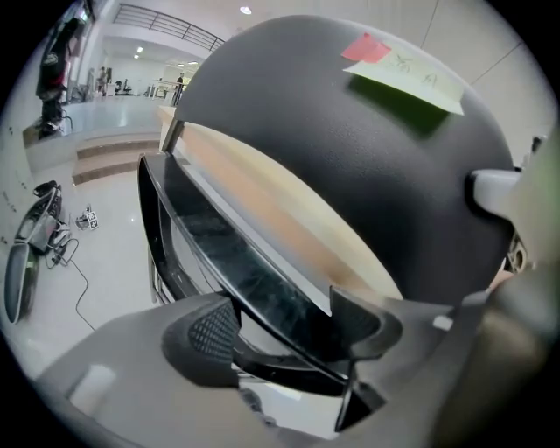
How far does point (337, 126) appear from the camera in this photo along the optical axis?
7.9 centimetres
